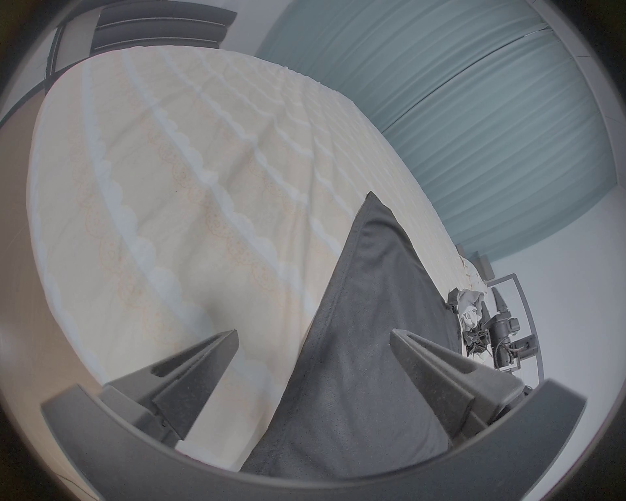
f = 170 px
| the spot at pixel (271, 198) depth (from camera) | 6.6 in |
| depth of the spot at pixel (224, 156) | 5.8 in |
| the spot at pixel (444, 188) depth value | 48.9 in |
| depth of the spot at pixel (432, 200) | 53.3 in |
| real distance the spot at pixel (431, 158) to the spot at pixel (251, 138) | 63.1 in |
